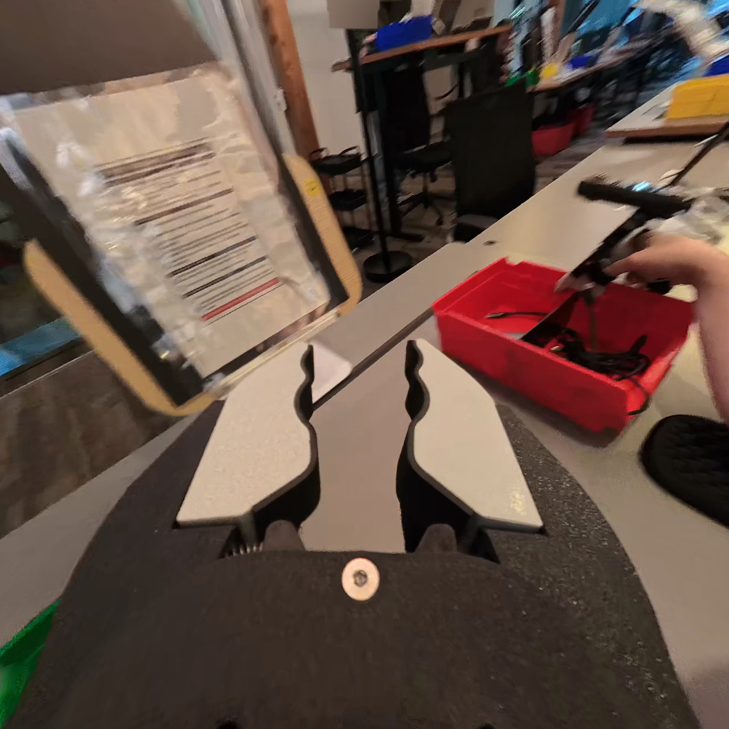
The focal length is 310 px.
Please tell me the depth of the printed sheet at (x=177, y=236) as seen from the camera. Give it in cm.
It's about 34.5 cm away.
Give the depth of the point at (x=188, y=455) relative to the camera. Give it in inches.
Close to 2.9 in.
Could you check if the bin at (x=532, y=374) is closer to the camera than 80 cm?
yep
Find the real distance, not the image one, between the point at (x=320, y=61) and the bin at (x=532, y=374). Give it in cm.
Best guess: 571.0 cm.
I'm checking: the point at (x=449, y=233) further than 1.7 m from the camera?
yep
